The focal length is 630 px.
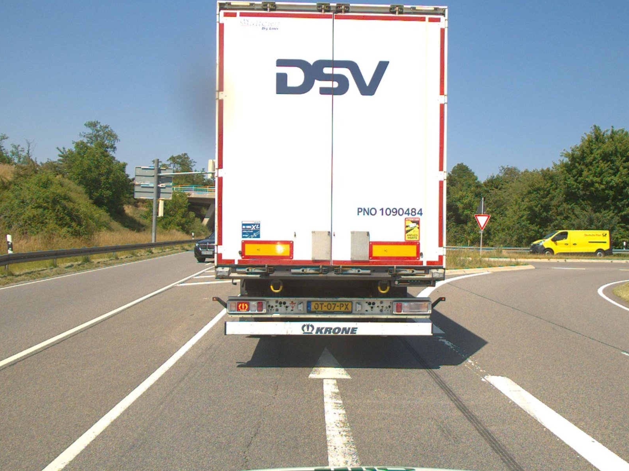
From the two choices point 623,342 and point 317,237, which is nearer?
point 317,237

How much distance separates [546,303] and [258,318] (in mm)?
8435

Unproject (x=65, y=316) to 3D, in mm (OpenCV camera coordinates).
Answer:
(-4490, 1387, 11591)

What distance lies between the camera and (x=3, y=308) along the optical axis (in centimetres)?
1256

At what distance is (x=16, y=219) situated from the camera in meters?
33.4

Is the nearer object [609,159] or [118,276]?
[118,276]

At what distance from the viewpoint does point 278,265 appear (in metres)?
7.03

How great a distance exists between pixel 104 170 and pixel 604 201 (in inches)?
1994

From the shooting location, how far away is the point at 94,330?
32.3 ft

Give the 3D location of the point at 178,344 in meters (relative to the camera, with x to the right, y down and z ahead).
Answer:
(-1.86, 1.43, 8.74)

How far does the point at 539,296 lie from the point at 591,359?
920cm

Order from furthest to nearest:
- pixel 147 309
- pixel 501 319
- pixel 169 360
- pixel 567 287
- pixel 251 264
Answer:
pixel 567 287
pixel 147 309
pixel 501 319
pixel 169 360
pixel 251 264

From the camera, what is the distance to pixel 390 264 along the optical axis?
22.9 ft

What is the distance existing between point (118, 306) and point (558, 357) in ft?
28.4

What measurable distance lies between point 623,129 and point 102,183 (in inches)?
2074

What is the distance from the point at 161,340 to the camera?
9.15m

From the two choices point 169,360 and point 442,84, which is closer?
point 442,84

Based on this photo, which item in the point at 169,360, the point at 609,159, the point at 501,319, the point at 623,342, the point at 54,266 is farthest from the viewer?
the point at 609,159

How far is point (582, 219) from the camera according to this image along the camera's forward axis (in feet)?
172

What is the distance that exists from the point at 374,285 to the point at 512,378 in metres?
2.64

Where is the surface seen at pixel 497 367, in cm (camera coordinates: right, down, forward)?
(212, 147, 731)

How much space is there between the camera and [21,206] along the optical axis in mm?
34426

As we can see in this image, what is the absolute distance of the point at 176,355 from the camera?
781cm
